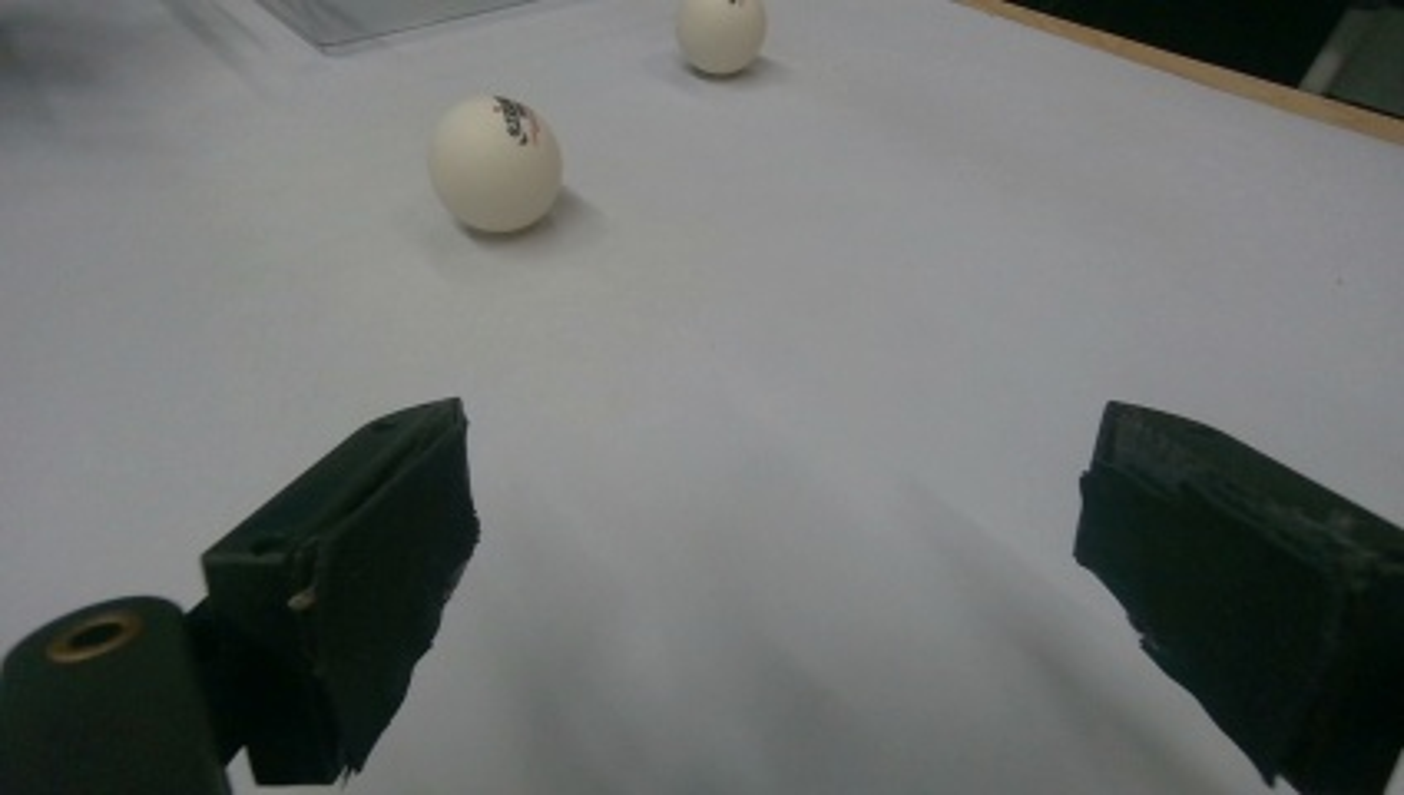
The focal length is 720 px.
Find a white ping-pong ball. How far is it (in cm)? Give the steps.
Pixel: (495, 150)
Opposite edges: (428, 163), (561, 163)
Size in pixels = 561 - 428 = 133 px
True size ≈ 3.8 cm
Depth = focal length * true size / size in pixels = 720 * 3.8 / 133 = 20.6 cm
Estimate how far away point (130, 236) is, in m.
0.222
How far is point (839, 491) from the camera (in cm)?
16.1
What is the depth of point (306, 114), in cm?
28.4
